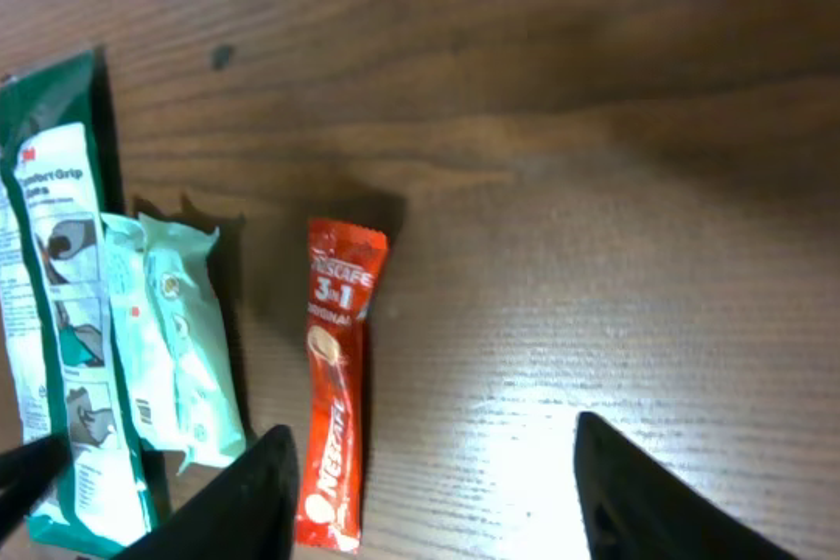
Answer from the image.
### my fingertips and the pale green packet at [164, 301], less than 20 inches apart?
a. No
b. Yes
b

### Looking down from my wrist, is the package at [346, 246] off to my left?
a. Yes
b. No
a

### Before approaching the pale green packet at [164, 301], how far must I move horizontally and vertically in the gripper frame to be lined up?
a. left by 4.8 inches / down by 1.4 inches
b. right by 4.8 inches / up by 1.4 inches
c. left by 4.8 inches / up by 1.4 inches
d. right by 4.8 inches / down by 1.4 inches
a

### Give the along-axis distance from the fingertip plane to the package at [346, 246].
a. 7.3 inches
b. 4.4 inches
b

